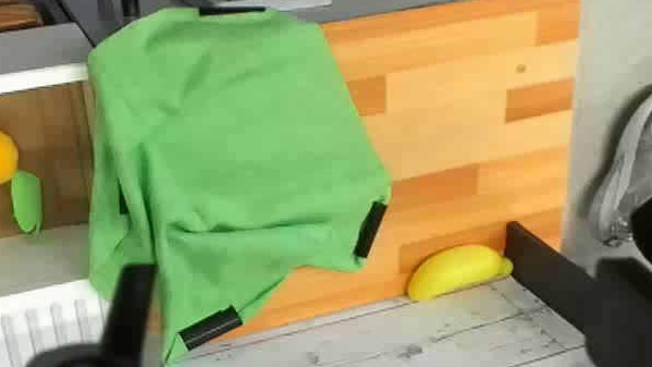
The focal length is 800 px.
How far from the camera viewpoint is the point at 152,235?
0.583 m

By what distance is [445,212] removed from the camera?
0.701 m

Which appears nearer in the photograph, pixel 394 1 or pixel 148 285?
pixel 148 285

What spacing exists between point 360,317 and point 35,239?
28.9cm

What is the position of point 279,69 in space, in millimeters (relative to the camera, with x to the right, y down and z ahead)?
(-35, -83, 582)

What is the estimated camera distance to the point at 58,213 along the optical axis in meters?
0.648

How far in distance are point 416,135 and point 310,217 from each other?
112mm

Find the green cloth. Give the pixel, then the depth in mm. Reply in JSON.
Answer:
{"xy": [246, 137], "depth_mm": 588}

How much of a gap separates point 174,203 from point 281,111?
105 mm

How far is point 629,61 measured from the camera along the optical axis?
4.807ft

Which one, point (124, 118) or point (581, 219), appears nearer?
point (124, 118)

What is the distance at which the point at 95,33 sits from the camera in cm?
65.6

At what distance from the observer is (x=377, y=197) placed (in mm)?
649

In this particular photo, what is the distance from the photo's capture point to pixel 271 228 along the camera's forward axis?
0.614 metres

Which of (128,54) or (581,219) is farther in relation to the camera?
(581,219)

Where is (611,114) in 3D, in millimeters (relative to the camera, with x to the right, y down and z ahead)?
(505, -121, 1491)

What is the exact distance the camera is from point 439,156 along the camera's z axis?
67.7 centimetres

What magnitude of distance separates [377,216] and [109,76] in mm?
245
